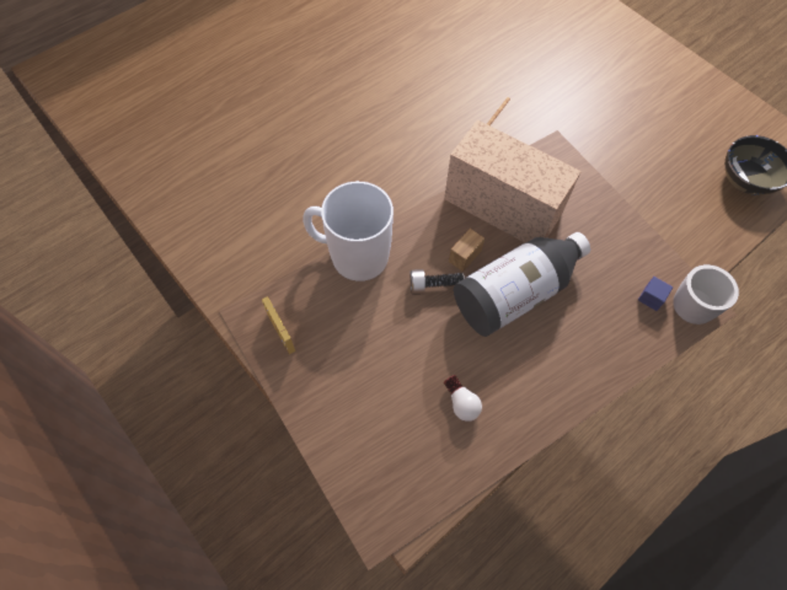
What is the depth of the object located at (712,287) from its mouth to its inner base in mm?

45 mm

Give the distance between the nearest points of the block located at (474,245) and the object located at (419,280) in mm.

10 mm

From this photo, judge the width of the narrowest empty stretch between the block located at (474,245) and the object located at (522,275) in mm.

24 mm

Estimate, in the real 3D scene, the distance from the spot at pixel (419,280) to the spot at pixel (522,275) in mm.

118 mm

